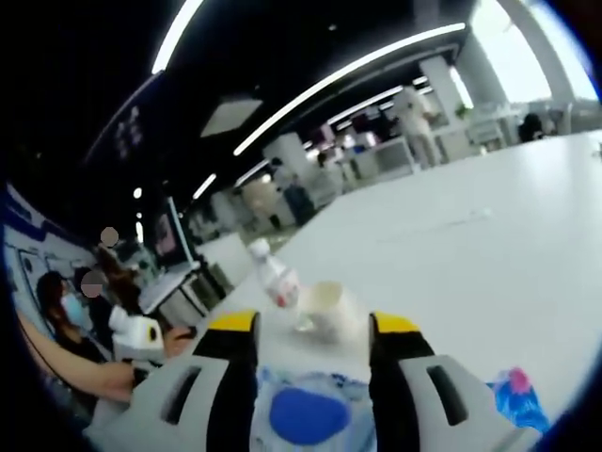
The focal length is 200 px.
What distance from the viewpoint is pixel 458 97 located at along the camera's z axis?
10.185 ft

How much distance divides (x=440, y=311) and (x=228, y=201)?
5.444m

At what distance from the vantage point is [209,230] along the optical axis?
4.913m

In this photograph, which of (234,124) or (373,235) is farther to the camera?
(234,124)

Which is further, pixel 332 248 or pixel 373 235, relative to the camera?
pixel 332 248

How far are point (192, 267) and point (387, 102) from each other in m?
5.382

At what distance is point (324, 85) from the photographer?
10.692ft

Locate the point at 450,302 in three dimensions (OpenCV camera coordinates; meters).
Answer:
(0.198, 0.109, 0.220)

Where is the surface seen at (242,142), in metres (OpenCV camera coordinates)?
(-1.734, -2.101, 4.512)

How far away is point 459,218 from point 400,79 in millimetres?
5360

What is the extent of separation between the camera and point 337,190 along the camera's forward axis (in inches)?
111.92

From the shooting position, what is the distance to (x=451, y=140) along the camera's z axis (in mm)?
2170

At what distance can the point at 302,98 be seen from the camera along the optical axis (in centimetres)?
356.5

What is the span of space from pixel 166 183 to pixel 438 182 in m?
5.126

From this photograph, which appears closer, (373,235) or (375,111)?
(373,235)

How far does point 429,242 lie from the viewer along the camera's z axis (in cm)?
37.6

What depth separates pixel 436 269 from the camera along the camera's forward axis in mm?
294

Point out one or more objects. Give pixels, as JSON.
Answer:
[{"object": "packet", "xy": [301, 410]}]
